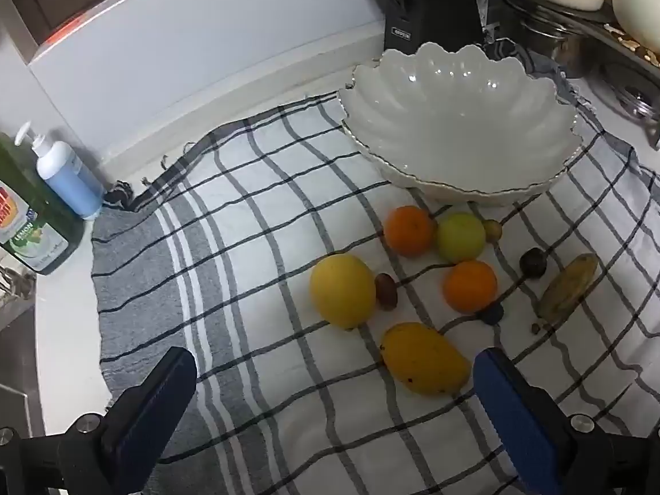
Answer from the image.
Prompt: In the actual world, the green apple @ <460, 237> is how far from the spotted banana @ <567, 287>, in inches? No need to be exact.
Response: 4 in.

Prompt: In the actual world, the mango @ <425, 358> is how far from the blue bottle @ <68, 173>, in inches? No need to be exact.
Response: 19 in.

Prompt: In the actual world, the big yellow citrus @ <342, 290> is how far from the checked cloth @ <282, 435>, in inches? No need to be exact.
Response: 5 in.

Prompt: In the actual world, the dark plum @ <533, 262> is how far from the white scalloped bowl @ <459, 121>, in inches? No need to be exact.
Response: 9 in.

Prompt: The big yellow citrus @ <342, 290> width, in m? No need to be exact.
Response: 0.06 m.

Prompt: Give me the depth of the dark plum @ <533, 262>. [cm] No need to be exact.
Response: 29 cm.

